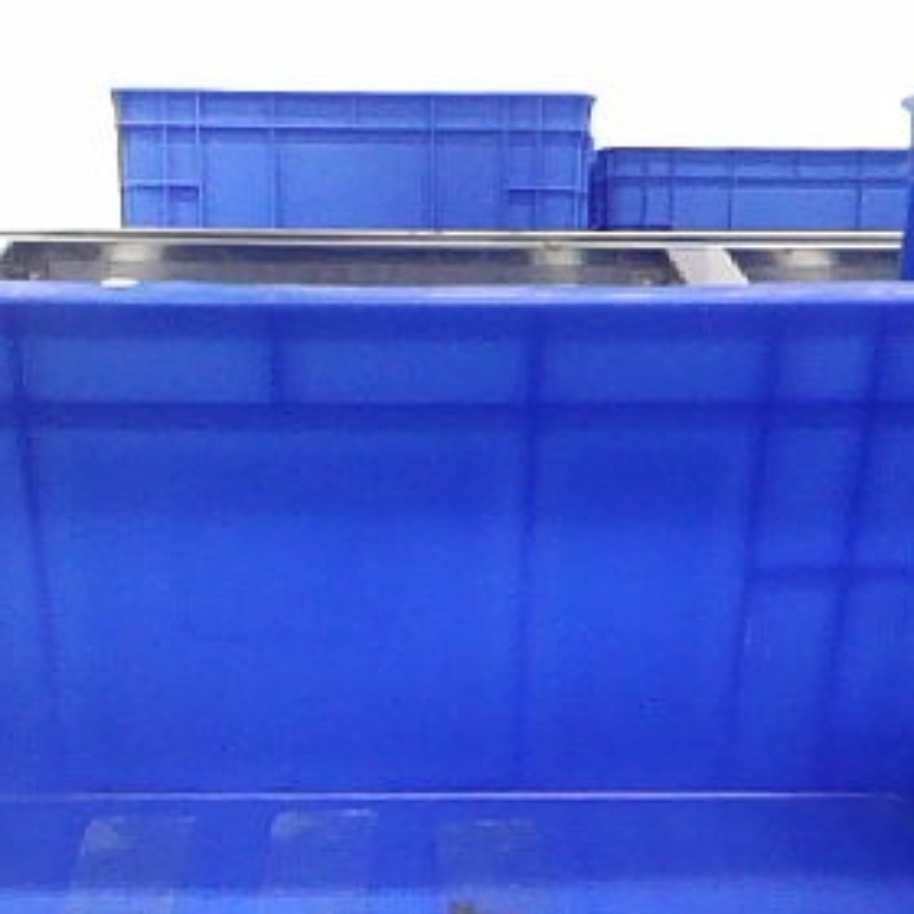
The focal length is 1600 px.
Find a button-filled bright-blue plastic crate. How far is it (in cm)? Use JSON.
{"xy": [210, 158], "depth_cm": 141.2}
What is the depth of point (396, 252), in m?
1.097
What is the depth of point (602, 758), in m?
0.487
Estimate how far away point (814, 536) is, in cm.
45.7
